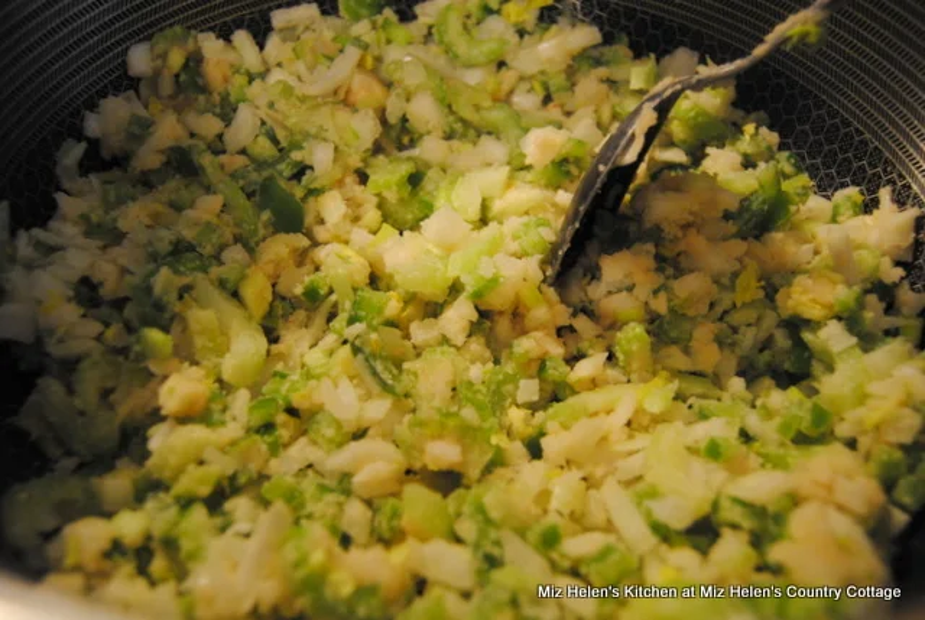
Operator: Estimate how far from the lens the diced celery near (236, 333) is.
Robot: 0.241 meters
